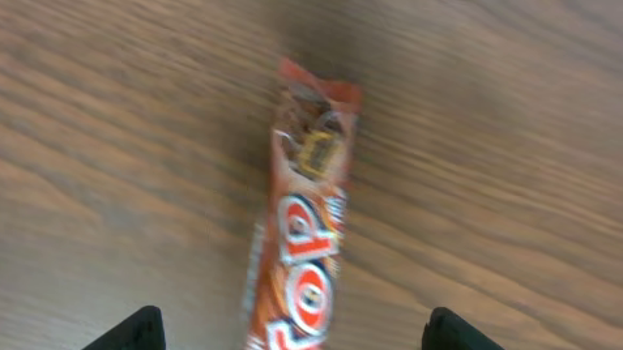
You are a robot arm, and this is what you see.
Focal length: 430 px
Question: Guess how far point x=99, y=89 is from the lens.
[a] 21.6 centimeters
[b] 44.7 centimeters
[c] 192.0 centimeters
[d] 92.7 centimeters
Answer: [a]

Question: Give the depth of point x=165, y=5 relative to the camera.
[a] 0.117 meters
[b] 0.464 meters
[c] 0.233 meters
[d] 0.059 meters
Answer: [c]

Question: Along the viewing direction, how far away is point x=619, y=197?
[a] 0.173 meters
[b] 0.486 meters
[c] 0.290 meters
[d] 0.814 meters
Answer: [c]

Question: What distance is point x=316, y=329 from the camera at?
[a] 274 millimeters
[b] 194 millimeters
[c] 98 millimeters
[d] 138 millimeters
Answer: [b]

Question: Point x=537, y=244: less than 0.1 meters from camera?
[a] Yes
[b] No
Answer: [b]

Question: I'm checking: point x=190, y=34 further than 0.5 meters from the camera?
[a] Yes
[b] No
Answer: [b]

